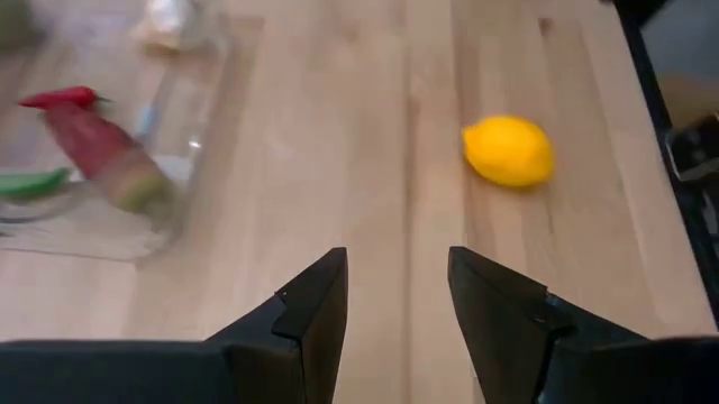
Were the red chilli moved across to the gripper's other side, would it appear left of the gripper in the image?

no

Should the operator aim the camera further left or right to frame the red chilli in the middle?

left

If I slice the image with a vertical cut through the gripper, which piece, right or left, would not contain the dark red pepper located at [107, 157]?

right

